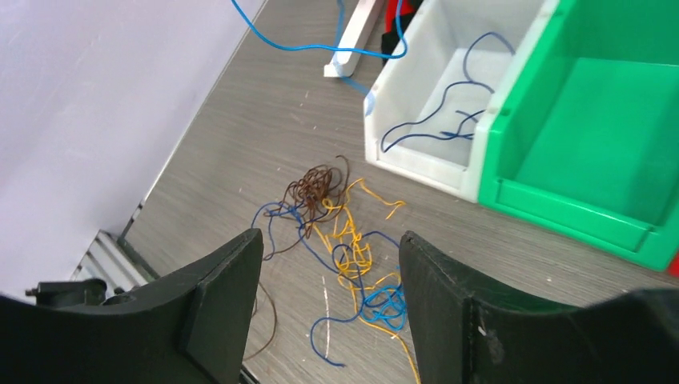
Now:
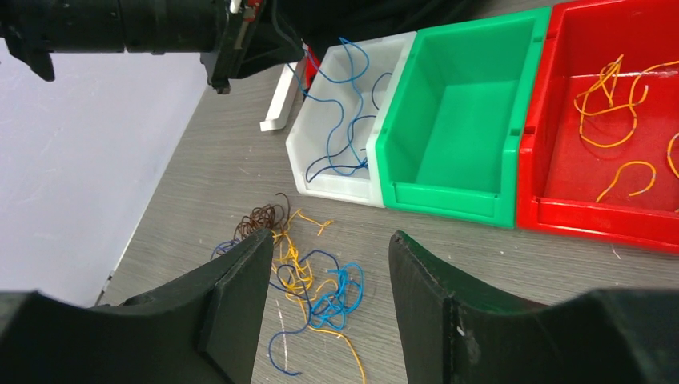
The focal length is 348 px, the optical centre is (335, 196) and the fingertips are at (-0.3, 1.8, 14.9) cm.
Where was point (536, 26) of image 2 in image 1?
out of view
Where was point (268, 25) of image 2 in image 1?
out of view
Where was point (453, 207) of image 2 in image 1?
[578, 227]
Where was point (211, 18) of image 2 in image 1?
out of view
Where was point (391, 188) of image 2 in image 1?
[495, 184]
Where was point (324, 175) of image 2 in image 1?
[404, 149]
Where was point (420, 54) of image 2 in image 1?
[571, 13]
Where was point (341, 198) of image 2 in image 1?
[421, 179]
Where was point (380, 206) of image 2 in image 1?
[471, 200]
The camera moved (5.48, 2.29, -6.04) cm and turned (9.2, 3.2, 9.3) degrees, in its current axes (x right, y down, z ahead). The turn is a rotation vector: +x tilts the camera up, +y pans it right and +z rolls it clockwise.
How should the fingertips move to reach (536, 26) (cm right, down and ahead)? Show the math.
Match in image 1: out of view, so can't triangulate
Estimated depth ≈ 28.2 cm
Right of the camera ≈ 16.6 cm
Down from the camera ≈ -14.0 cm
Offset = (right, down, depth) - fingertips = (16.6, -14.0, 28.2) - (-0.3, 1.8, 14.9) = (16.9, -15.8, 13.3) cm
Between the fingers? no
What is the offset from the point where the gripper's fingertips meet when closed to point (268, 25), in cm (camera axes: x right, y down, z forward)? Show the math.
Match in image 1: out of view, so can't triangulate
Estimated depth ≈ 26.8 cm
Right of the camera = (x - centre x) × depth / focal length = (268 - 335) × 26.8 / 348 = -5.2 cm
Down from the camera = (y - centre y) × depth / focal length = (25 - 196) × 26.8 / 348 = -13.2 cm
Offset = (right, down, depth) - fingertips = (-5.2, -13.2, 26.8) - (-0.3, 1.8, 14.9) = (-4.9, -15.0, 11.9) cm
Between the fingers? no
